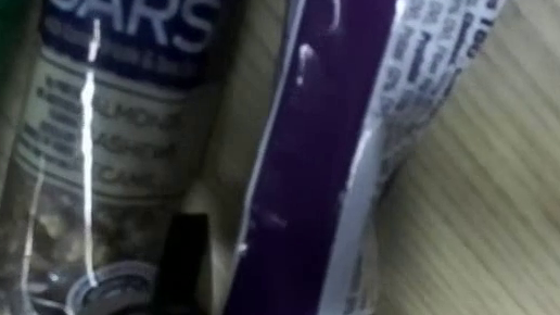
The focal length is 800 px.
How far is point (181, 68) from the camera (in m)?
0.137
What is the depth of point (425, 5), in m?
0.126
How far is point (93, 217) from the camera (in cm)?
14.4
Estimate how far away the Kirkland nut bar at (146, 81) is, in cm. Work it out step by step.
True size ≈ 3.2 cm
Endpoints: (37, 56), (218, 98)
Apparent size = √((218 - 37)² + (98 - 56)²) = 186 px
Depth = focal length × true size / apparent size = 800 × 3.2 / 186 = 13.8 cm
